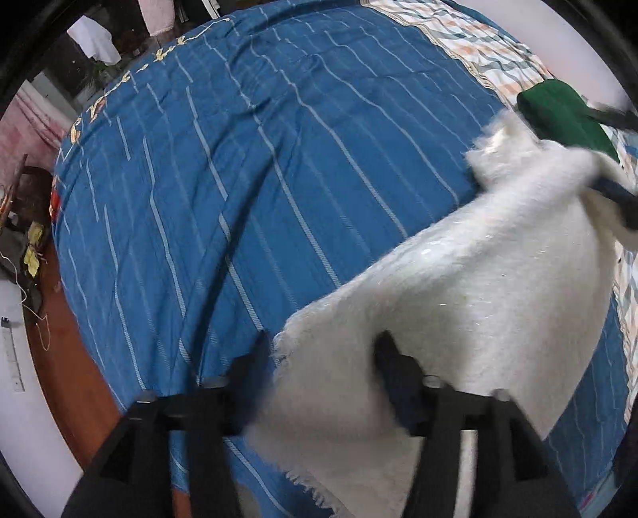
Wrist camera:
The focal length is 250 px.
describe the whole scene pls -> A wide-angle view looks down on a bed covered in blue fabric with pale stripes, with a fuzzy white cloth spread over the right side. A dark green item and some patterned fabric are near the upper right, and black gripper jaws reach in from the bottom. Reddish-brown floor and a white cable show at the left.
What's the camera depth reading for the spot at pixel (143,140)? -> 20.3 cm, roughly.
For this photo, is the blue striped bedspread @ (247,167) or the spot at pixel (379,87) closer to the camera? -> It looks like the blue striped bedspread @ (247,167) is nearer.
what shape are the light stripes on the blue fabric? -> long, thin lines
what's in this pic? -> A gripper's dark jaws are over a bed with a blue striped cover and a fuzzy white cloth lying across it.
